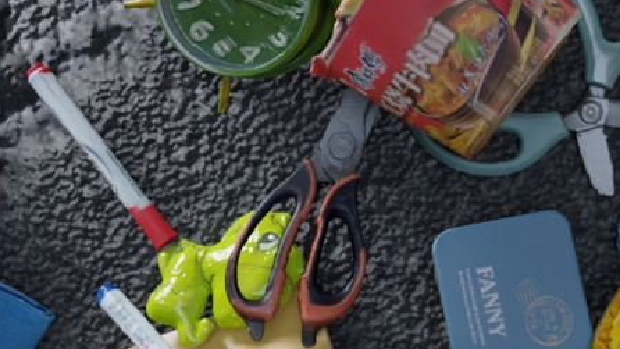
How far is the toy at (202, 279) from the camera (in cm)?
80.3
